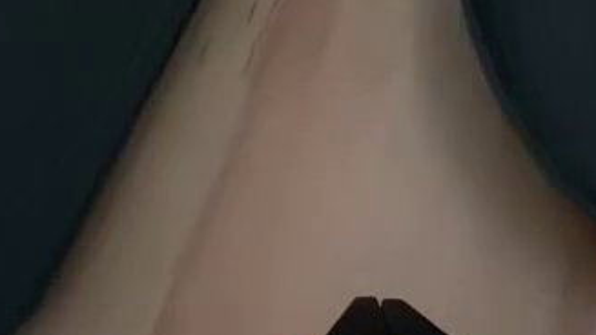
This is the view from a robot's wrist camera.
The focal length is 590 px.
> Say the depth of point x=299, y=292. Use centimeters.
~20 cm
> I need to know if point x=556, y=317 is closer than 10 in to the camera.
yes
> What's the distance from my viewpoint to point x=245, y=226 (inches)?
~8 in
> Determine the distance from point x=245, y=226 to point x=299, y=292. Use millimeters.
~31 mm
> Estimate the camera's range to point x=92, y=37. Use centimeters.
~23 cm
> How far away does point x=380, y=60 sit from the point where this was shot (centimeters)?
~22 cm
